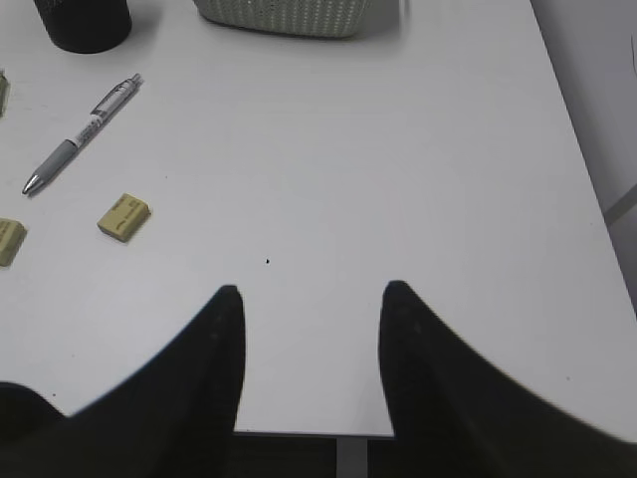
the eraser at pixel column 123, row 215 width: 1 in
